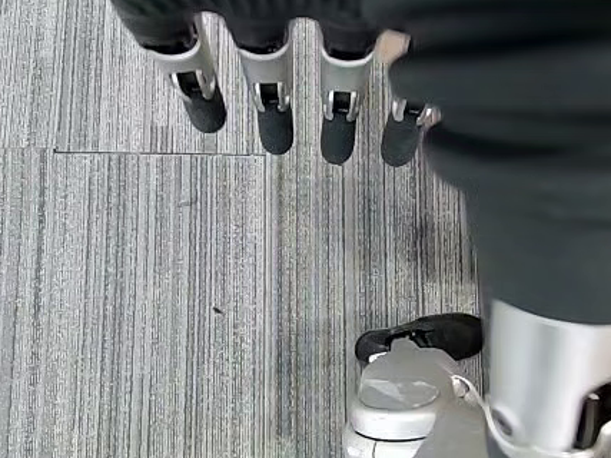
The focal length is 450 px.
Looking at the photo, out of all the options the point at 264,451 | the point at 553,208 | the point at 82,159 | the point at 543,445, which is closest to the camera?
the point at 553,208

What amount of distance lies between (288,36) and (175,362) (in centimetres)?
57.0

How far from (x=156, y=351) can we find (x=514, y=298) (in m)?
0.630

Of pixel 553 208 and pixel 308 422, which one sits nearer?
pixel 553 208

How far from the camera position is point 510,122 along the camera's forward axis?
6.2cm

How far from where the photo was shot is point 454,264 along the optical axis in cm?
65.9

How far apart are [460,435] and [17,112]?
0.743 meters

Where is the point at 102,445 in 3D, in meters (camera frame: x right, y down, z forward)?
(-0.281, 0.301, 0.605)

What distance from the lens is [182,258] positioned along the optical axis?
2.153 ft

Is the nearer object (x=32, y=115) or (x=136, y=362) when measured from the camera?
(x=136, y=362)

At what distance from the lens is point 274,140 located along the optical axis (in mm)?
199

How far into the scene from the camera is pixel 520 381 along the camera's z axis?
80mm

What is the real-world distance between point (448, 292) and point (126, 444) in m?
0.503

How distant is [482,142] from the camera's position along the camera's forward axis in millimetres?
66

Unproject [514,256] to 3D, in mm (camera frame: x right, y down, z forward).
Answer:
(32, 4, 70)

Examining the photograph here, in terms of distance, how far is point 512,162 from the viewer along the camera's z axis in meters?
0.063

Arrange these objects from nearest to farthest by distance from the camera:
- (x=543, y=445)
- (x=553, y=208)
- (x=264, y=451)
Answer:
(x=553, y=208) → (x=543, y=445) → (x=264, y=451)

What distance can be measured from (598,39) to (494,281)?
0.038 m

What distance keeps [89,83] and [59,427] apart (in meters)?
0.501

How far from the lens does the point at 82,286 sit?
2.125ft

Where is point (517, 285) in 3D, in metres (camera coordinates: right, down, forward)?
(0.034, 0.009, 0.072)

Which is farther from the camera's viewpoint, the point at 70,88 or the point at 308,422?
the point at 70,88

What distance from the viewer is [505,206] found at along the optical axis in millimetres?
67
